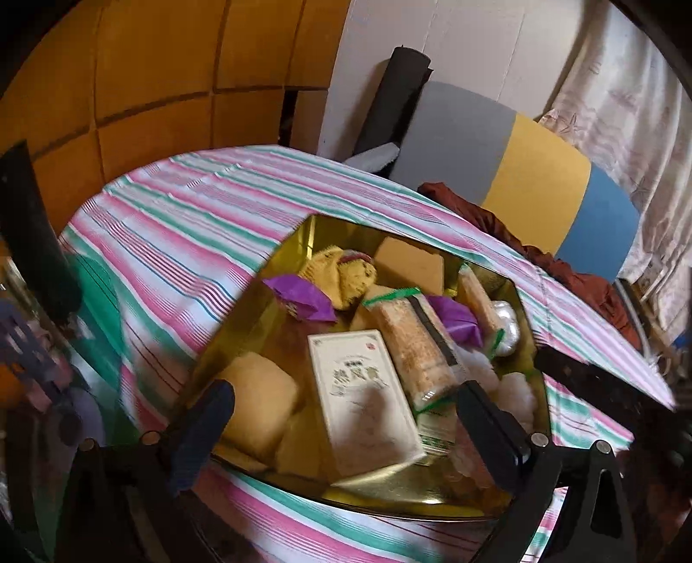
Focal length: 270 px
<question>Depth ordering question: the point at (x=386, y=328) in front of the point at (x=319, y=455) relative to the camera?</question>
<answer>no</answer>
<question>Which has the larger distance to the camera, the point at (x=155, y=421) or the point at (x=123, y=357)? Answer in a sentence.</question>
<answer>It would be the point at (x=123, y=357).</answer>
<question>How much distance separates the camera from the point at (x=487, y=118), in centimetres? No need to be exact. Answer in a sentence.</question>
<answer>I'd estimate 71 cm.</answer>
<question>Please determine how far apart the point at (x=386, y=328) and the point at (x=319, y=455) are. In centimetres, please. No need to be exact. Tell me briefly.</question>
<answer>Around 11 cm, point to point.</answer>
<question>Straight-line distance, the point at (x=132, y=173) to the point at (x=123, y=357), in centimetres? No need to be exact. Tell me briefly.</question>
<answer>roughly 51 cm</answer>
